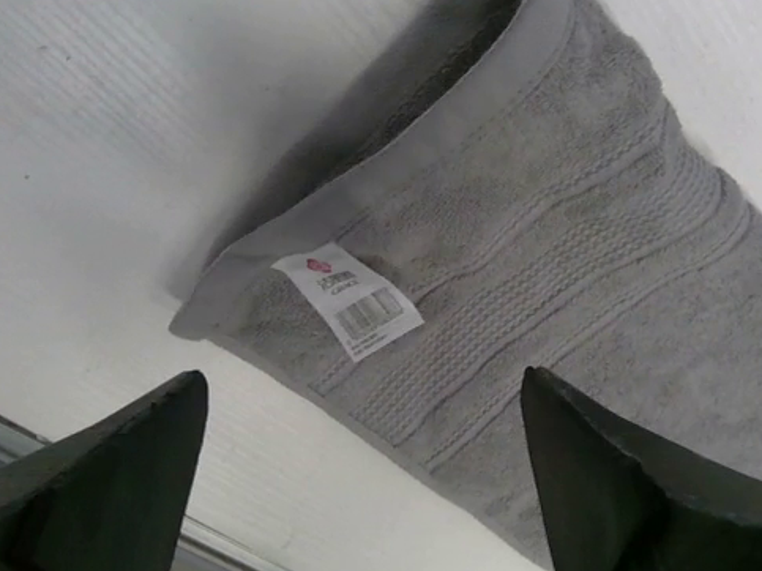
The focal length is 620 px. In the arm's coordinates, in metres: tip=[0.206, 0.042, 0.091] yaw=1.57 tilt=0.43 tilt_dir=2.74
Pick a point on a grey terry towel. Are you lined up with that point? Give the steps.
Grey terry towel: pixel (507, 167)
Going straight down, the gripper lands at: (336, 255)
Error right in the picture ≈ 0.057 m
Error up in the picture ≈ 0.030 m
Picture right, in the arm's axes = (cos(yaw), sin(yaw)) = (cos(1.57), sin(1.57)) = (0.001, 1.000)
Picture up, in the arm's axes = (-sin(yaw), cos(yaw)) = (-1.000, 0.001)
Move = error right × picture right + error up × picture up = 0.057 × (0.001, 1.000) + 0.030 × (-1.000, 0.001) = (-0.030, 0.057) m
Goal = tip + move = (0.206, 0.042) + (-0.030, 0.057) = (0.176, 0.099) m
Distance to move = √((-0.030)² + 0.057²) = 0.064 m
Lined up (within 0.02 m)? 0.064 ≥ 0.02, so no
